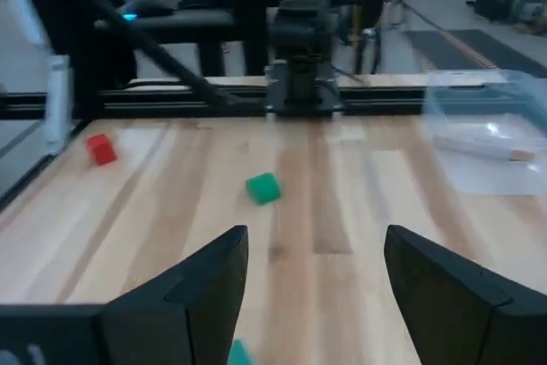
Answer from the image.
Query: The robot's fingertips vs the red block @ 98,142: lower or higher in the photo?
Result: lower
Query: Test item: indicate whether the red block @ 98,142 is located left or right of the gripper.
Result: left
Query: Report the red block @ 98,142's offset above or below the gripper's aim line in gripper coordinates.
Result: down by 48mm
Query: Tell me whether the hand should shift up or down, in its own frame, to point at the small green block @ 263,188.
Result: down
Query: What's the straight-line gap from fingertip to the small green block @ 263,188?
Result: 279mm
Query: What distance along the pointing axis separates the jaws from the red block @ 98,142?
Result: 341mm
